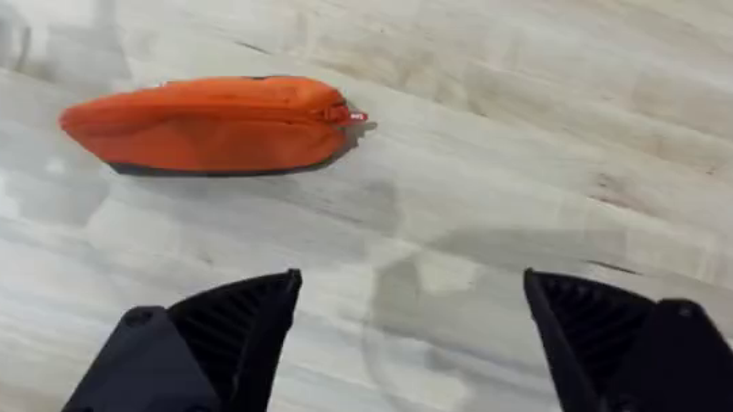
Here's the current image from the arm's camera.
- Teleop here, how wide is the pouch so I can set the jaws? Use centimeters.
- Something like 8.4 centimeters.
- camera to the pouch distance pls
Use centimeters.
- Approximately 40.1 centimeters.
